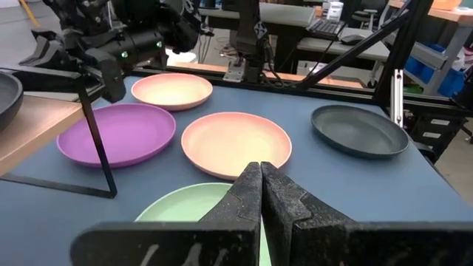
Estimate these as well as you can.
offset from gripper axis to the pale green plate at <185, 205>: 3 inches left, then 5 inches down.
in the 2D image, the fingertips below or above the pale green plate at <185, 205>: Above.
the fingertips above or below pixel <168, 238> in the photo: Above.
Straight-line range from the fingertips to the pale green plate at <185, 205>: 9 inches.
